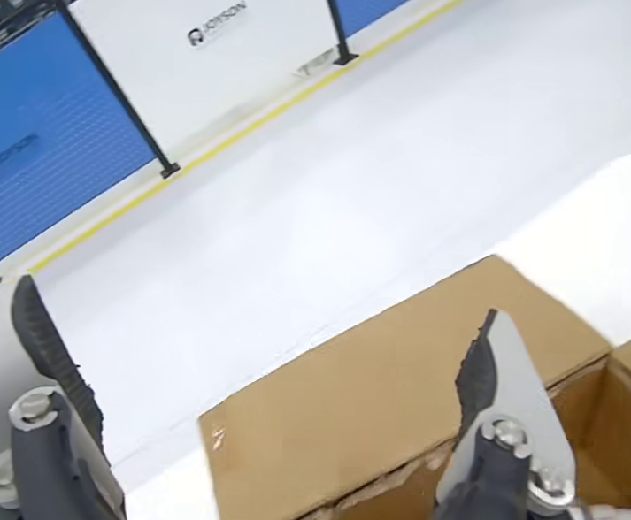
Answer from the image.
Q: In three-dimensional space, how far apart are the point at (216, 109) and the point at (574, 171)? A rough figure will do. Say it as you would aloud.
A: two hundred five centimetres
Q: Estimate how far from the lens the point at (365, 501) is. A rough figure will do. Say it as you would aloud.
A: twenty-nine centimetres
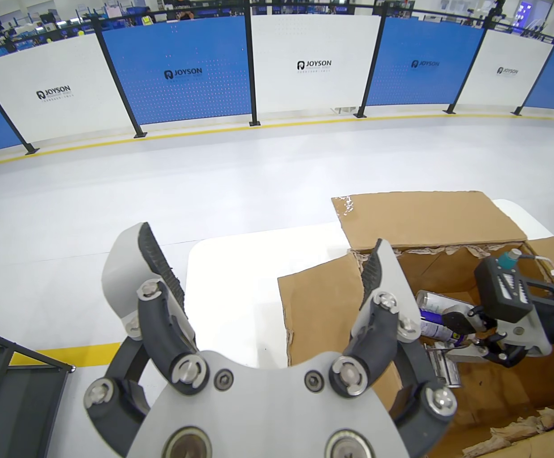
Q: In three-dimensional space, how far apart are the point at (228, 277) and the point at (75, 54)? A rough figure will do. Say it as you would aloud.
A: two hundred ninety-nine centimetres
Q: Estimate how far from the lens the point at (179, 64) is. A rough figure will do. Say it as you would aloud.
A: two hundred twelve centimetres
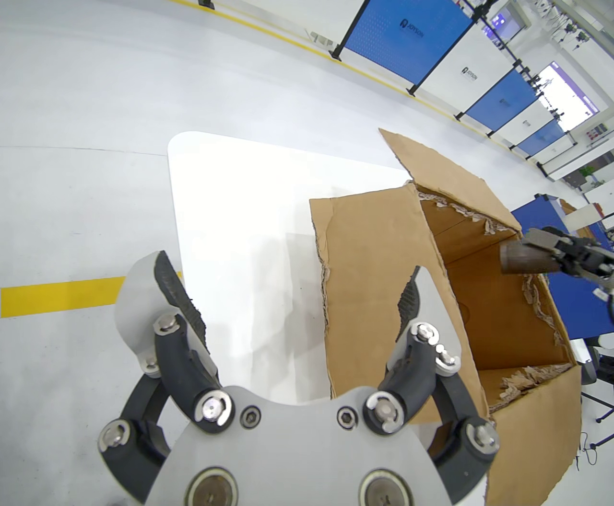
Q: In three-dimensional space, how far apart are the point at (336, 35) and the point at (284, 11)? A rough figure will do. Say it as you would aloud.
A: sixty-four centimetres
Q: Estimate how far from the lens the point at (151, 100) is. A rough figure will do. Say it as you would aloud.
A: one hundred eighteen centimetres
